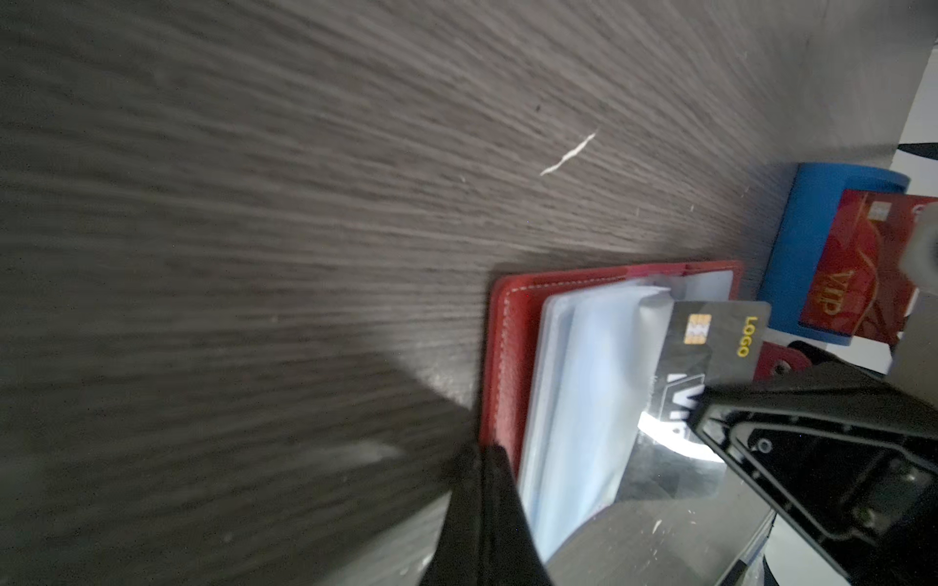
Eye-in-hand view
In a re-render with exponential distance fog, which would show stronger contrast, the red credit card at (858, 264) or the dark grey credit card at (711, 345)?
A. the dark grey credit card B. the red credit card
A
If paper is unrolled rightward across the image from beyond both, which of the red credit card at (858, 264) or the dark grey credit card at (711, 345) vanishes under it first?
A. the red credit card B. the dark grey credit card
B
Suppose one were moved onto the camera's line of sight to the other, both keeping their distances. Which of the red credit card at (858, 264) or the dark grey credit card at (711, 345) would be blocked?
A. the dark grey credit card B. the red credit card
B
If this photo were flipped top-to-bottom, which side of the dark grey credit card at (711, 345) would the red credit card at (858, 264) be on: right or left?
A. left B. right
B
